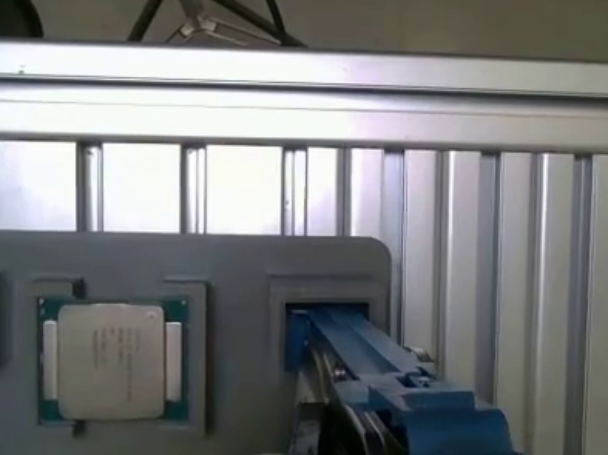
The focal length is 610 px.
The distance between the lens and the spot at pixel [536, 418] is 9.9 inches.
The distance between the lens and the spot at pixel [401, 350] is 6.7 inches.
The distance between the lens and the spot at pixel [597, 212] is 10.0 inches.
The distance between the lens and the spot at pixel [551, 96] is 10.0 inches.
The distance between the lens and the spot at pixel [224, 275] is 9.3 inches.
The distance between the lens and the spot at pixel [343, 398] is 5.4 inches.
